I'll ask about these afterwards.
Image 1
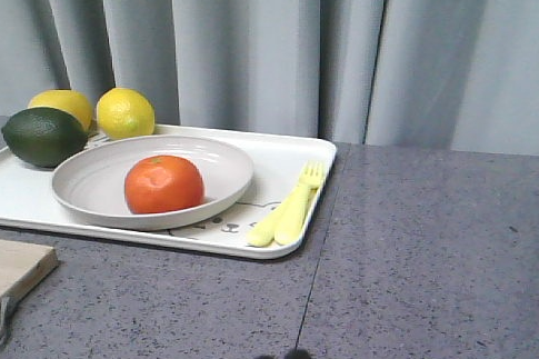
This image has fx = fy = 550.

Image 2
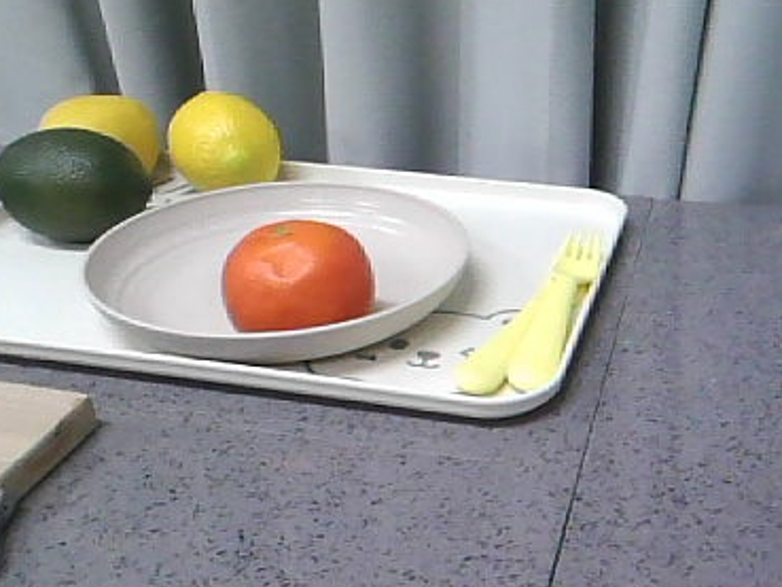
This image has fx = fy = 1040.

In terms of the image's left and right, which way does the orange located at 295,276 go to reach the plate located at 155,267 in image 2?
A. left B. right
A
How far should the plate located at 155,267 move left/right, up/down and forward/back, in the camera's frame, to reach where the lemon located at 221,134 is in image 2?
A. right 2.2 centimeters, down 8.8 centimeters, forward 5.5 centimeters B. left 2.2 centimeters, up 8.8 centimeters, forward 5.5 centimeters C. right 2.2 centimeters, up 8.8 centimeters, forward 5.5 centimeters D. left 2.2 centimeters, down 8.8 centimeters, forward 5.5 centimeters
C
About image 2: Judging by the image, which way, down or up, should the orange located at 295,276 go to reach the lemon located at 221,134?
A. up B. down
A
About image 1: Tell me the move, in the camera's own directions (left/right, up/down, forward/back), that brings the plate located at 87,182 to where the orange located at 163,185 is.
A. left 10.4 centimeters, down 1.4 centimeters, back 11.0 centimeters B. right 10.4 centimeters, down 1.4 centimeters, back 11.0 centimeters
B
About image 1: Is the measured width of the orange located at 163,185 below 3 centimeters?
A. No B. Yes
A
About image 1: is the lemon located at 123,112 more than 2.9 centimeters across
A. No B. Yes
B
